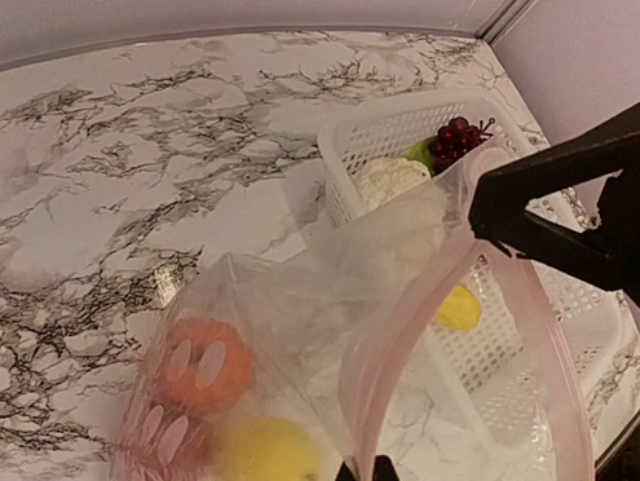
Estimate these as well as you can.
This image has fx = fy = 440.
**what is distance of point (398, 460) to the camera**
381 mm

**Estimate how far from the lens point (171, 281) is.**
382 mm

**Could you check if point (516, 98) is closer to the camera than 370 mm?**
No

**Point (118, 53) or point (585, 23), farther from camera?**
Point (585, 23)

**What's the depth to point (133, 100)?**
438 mm

